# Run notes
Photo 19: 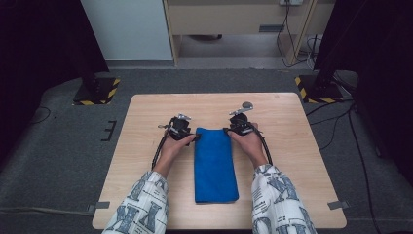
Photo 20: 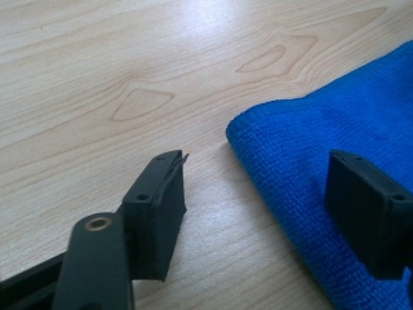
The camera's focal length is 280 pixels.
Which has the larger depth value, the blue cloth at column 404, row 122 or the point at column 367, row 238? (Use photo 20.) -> blue cloth at column 404, row 122
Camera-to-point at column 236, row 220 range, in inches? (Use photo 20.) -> 4.5
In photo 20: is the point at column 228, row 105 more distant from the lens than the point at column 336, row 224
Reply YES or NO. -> YES.
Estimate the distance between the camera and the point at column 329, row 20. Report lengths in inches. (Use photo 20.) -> 7.0
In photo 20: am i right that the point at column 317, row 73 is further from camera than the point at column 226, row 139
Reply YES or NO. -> YES.
